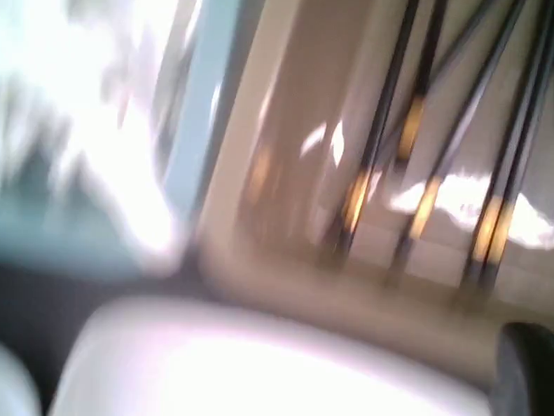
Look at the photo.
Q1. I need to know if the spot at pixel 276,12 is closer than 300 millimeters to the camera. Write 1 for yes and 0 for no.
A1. 1

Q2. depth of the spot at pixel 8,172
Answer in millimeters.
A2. It's about 286 millimeters away.

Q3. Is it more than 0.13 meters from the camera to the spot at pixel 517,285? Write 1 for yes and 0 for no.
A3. 1

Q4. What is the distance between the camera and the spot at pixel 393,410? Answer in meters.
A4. The depth is 0.304 meters.

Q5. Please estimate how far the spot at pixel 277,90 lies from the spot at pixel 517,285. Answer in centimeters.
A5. It comes to 15.2 centimeters.

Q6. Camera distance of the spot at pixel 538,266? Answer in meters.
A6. Roughly 0.296 meters.

